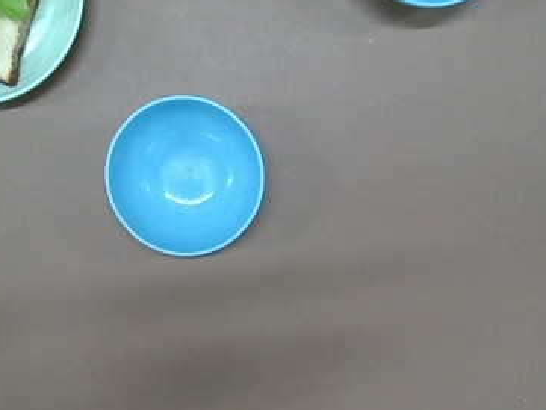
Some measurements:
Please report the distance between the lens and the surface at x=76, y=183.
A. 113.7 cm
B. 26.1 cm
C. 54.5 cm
C. 54.5 cm
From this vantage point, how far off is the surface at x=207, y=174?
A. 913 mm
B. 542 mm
B. 542 mm
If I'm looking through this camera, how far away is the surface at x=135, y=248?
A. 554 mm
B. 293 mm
A. 554 mm
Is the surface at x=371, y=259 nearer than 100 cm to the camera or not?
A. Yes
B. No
A. Yes
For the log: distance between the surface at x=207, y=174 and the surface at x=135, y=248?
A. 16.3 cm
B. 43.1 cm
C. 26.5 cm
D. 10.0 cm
D. 10.0 cm
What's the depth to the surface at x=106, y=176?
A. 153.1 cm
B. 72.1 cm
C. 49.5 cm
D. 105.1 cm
C. 49.5 cm
